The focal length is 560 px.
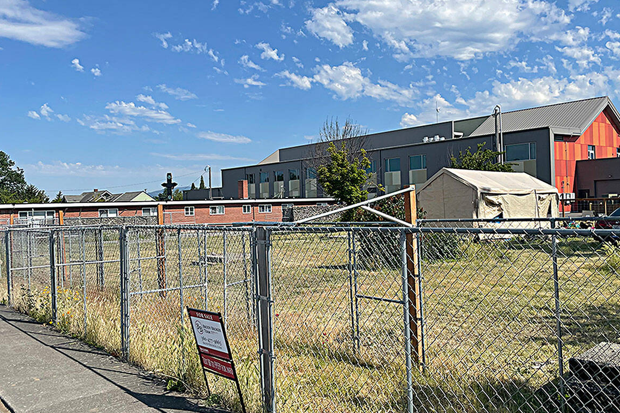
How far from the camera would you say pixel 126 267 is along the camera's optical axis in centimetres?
750

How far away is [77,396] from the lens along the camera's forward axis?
6.21 metres

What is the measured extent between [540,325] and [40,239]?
1375 cm

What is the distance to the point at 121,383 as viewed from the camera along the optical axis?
662 centimetres

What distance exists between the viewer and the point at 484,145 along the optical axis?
42.5m

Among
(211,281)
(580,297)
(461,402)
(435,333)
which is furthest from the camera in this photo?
(211,281)

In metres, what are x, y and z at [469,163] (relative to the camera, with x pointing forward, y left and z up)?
(35.74, -10.06, 2.69)

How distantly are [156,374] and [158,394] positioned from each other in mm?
767

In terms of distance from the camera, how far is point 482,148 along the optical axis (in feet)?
143

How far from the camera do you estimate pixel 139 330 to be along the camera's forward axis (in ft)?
25.6

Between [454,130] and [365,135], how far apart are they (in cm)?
1208

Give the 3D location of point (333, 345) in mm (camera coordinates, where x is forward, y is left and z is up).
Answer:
(7878, -326, -1954)

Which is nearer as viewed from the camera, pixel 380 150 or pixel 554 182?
pixel 554 182

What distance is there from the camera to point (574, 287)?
1045 cm

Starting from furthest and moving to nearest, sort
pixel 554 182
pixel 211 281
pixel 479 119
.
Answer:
pixel 479 119
pixel 554 182
pixel 211 281

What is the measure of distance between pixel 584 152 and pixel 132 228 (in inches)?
1811

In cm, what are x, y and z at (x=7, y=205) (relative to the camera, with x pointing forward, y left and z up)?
(3580, 1958, 9)

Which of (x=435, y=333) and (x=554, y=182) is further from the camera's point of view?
(x=554, y=182)

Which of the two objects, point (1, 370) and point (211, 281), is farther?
point (211, 281)

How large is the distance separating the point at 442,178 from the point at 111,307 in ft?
59.2

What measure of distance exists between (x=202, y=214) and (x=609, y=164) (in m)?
31.9

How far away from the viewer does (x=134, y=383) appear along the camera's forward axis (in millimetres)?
6596

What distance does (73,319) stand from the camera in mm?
9244
